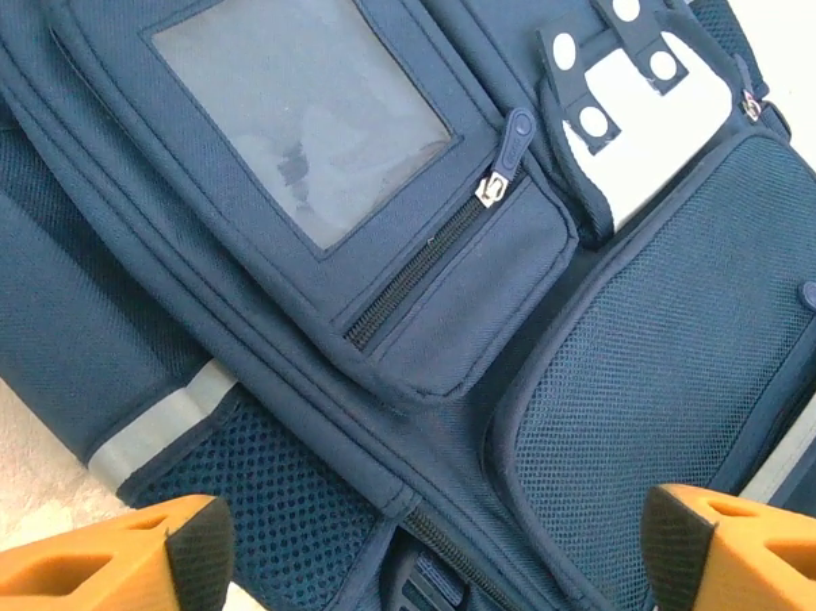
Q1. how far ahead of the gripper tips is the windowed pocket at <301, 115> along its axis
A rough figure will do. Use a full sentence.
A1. The approach depth from the fingertips to the windowed pocket at <301, 115> is about 121 mm.

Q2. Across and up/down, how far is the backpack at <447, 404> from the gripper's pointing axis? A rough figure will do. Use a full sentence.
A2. The alignment correction needed for the backpack at <447, 404> in the gripper's own frame is 3 mm to the right and 29 mm down.

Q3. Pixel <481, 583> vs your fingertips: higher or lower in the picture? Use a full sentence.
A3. Pixel <481, 583> is lower in the picture.

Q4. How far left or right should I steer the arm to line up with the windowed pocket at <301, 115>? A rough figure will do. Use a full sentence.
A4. Seen from the wrist camera, the windowed pocket at <301, 115> is offset from the fingertips by 47 mm to the left.

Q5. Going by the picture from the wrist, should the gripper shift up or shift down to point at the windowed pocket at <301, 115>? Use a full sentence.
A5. In the wrist camera frame, the gripper points at the windowed pocket at <301, 115> by going up.

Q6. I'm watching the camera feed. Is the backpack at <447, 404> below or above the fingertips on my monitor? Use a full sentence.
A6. In the image, the backpack at <447, 404> is above the fingertips.

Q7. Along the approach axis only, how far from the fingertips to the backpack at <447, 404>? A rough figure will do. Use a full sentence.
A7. The axial distance from the jaws to the backpack at <447, 404> is 77 mm.

